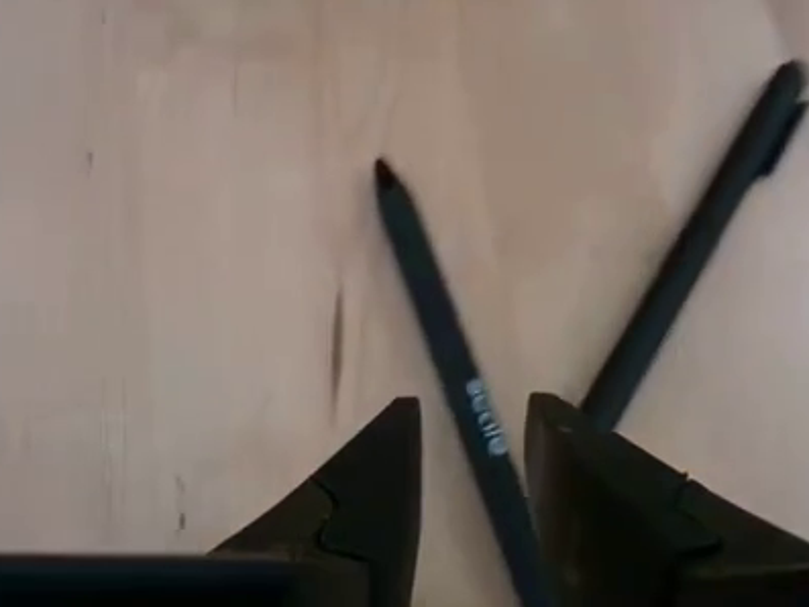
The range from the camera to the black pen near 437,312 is 16 cm.
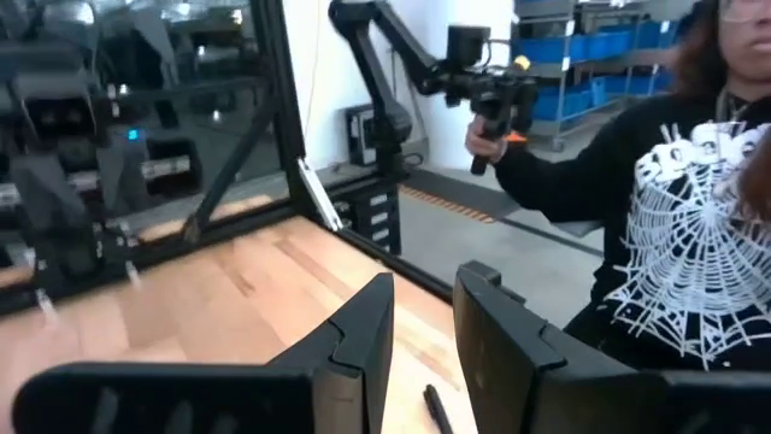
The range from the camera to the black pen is 35 cm.
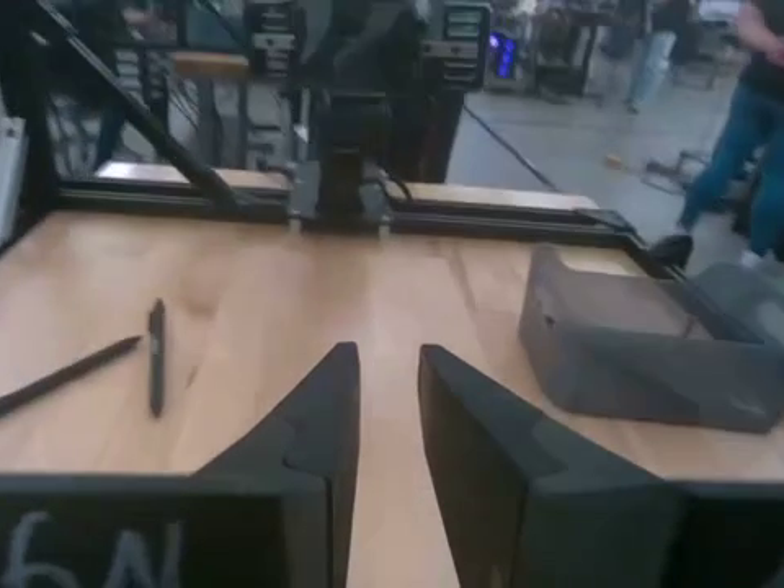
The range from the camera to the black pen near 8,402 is 36 cm.
